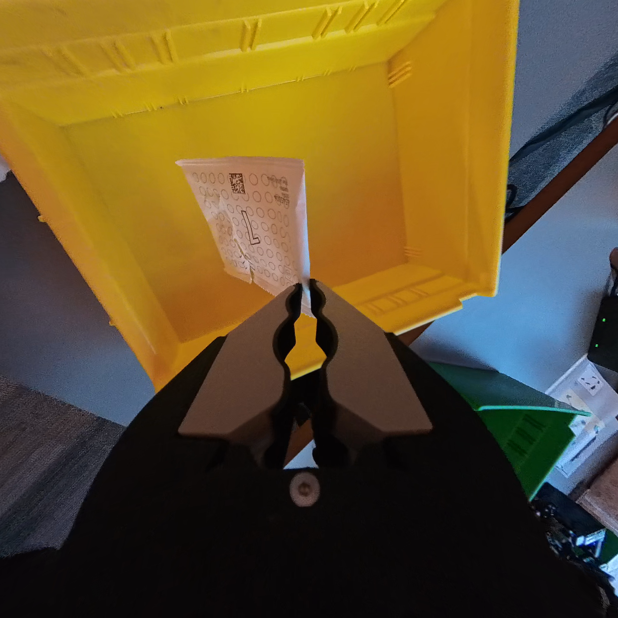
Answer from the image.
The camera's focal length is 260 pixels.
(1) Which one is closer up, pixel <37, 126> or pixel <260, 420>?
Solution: Pixel <260, 420>
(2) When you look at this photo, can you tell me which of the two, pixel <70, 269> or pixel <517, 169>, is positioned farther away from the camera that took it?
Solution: Pixel <517, 169>
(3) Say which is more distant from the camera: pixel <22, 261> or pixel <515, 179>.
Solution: Pixel <515, 179>
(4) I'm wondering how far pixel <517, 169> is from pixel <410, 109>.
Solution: About 52 inches
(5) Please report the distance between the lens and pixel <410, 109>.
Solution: About 9 inches
